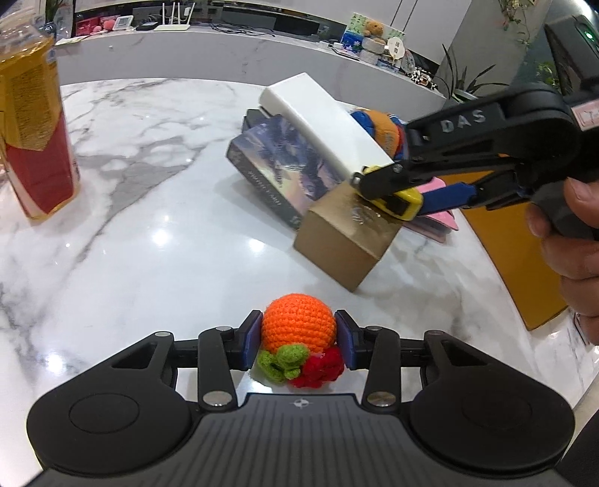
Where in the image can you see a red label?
(45, 172)

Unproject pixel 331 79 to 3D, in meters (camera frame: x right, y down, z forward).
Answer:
(0.177, -0.983, 1.390)

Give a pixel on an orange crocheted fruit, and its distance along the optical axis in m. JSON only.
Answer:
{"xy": [298, 330], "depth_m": 0.123}

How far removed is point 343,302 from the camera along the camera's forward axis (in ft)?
0.639

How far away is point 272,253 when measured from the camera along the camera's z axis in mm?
204

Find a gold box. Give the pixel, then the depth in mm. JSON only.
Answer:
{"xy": [344, 240], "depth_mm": 178}

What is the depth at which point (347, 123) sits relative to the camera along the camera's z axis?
0.788 ft

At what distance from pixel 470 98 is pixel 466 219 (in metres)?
1.502

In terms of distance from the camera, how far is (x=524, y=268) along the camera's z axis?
24.0cm

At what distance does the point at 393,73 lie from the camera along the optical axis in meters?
1.409

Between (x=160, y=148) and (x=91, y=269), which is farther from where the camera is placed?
(x=160, y=148)

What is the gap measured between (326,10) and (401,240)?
5.647ft

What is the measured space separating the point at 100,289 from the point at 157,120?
223 mm

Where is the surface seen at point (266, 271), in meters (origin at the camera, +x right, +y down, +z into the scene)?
(-0.024, 0.014, 0.193)

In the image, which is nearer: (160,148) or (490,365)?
(490,365)

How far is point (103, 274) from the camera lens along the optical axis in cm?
15.4

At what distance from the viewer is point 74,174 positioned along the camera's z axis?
171 mm

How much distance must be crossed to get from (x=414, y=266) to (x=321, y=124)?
15.0 cm

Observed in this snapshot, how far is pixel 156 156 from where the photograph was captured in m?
0.236

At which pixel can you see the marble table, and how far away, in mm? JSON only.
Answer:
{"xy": [150, 232], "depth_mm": 185}
